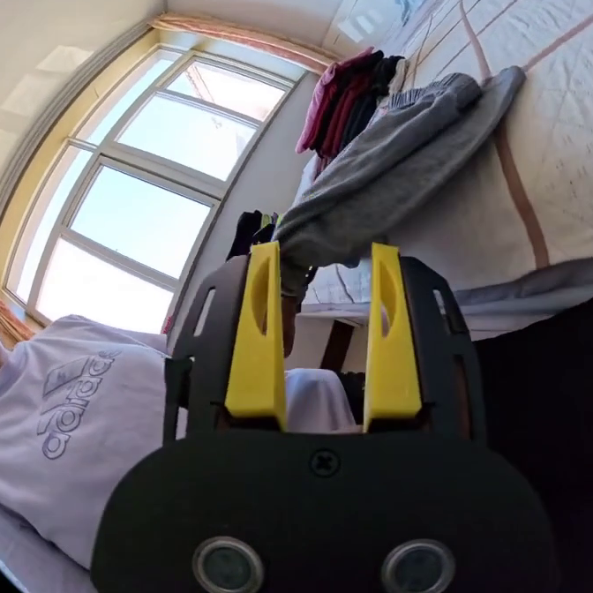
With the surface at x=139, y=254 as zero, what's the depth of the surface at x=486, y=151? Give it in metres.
-1.47
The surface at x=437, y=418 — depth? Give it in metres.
0.06
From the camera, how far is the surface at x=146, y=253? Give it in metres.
1.64
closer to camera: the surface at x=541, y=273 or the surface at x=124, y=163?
surface at x=541, y=273
